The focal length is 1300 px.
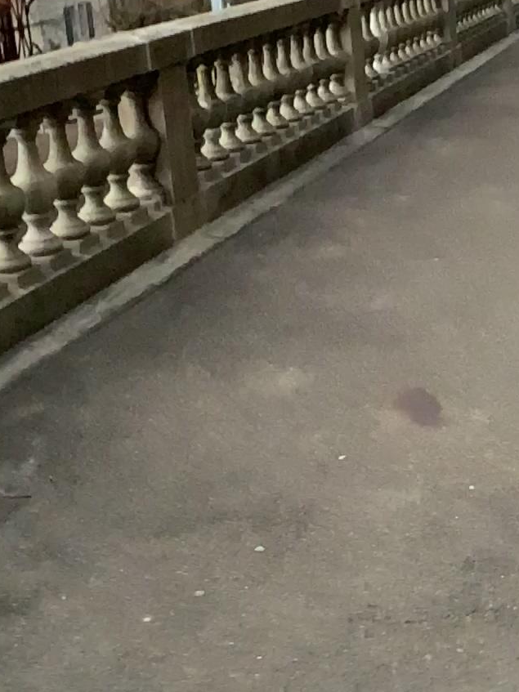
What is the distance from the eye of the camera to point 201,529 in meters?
3.49

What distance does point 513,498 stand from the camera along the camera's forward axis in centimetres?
341

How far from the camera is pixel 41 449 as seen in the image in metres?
4.21

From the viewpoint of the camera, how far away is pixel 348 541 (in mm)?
3314

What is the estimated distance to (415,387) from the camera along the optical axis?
4.19m

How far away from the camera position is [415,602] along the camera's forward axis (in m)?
2.96

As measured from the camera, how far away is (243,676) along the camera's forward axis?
109 inches
